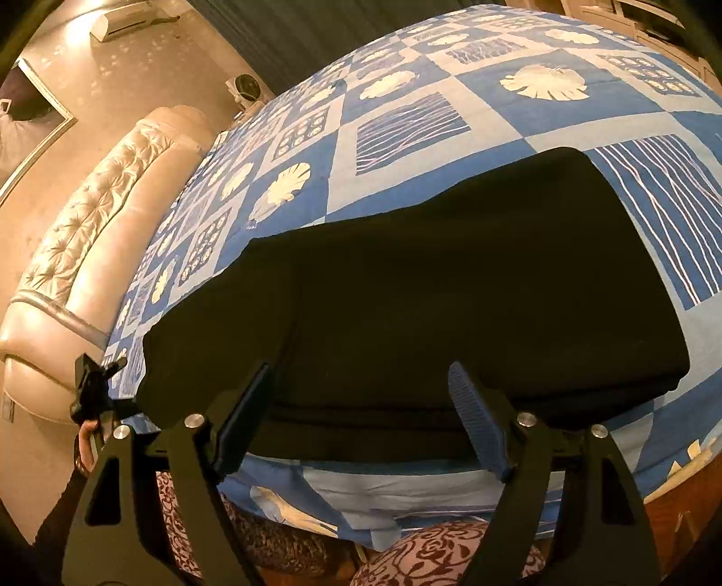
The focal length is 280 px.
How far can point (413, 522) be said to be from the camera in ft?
0.551

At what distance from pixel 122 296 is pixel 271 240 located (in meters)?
1.131

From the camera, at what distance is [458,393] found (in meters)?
0.100

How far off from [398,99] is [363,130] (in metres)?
0.099

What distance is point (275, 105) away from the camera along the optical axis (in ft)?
3.680

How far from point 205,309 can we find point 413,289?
0.869ft

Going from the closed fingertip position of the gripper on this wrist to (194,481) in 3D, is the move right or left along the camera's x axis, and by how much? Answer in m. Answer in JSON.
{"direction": "left", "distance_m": 0.042}

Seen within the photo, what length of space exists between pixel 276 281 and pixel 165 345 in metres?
0.237

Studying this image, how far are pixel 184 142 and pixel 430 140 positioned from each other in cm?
175.4

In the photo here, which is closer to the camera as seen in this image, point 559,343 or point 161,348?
point 559,343

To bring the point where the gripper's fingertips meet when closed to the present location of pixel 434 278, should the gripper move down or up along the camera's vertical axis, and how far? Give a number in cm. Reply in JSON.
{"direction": "up", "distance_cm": 4.5}

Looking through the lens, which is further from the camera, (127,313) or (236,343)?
(127,313)

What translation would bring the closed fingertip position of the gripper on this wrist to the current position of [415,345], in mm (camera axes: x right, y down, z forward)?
(29, -8, 20)

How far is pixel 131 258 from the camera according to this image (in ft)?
3.132

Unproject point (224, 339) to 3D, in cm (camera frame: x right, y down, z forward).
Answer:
(-13.7, 4.6, 25.2)

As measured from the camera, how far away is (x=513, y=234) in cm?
14.7

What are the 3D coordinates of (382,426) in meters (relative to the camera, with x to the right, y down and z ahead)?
(0.012, 0.072, 0.138)

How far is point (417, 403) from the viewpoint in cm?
13.2

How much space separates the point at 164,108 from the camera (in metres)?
1.242

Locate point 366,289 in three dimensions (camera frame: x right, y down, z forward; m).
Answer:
(0.004, -0.002, 0.189)

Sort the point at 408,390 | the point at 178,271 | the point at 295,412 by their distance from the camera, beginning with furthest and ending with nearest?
the point at 178,271 → the point at 295,412 → the point at 408,390

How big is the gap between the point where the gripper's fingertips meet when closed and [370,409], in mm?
32

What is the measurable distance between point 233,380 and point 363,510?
0.151 m

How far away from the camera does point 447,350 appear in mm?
138

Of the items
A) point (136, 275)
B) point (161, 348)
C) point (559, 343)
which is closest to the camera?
point (559, 343)

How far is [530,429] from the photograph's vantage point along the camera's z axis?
0.210 feet

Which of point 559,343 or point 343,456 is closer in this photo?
point 559,343
